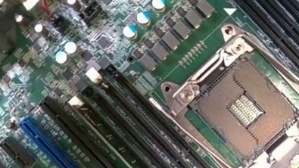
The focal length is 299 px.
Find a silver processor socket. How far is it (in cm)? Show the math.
Pixel: (247, 107)
Endpoints: (203, 65), (293, 156)
Span in pixels = √((293 − 203)² + (156 − 65)²) = 128 px
Real span ≈ 8.4 cm
Depth = focal length × real span ÷ span in pixels = 299 × 8.4 ÷ 128 = 19.6 cm
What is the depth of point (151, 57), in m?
0.201
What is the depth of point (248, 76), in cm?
19.9
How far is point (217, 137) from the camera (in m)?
0.205
